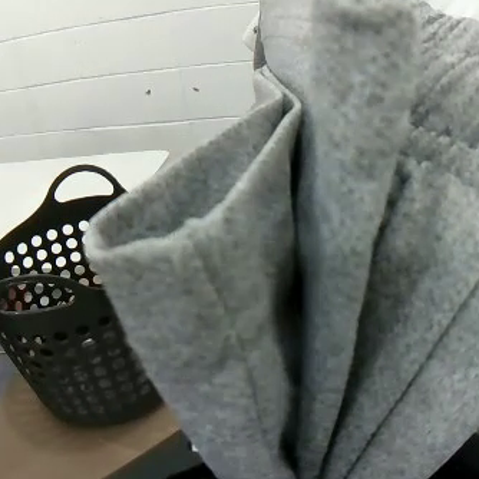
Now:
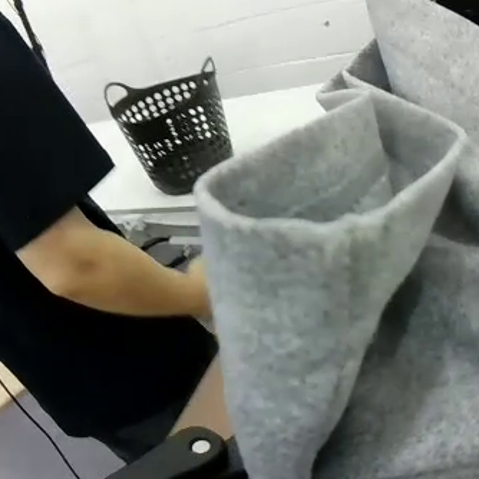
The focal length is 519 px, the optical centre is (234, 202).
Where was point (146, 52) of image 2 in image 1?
out of view
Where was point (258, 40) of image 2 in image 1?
[79, 104]
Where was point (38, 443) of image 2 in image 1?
out of view
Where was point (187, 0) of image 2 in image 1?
[16, 58]
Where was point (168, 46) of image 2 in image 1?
out of view
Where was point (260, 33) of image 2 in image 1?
[81, 97]
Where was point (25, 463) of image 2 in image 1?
out of view
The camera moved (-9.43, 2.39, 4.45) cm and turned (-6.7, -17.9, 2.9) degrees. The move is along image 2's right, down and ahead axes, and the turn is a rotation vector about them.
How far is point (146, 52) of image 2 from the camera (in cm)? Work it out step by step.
Same point in image 1: out of view, so can't triangulate
Depth by eye ~ 198.0 cm
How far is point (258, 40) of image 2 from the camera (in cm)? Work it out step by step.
Same point in image 1: (79, 104)
Lens distortion: too large to triangulate
Depth by eye ~ 176.4 cm
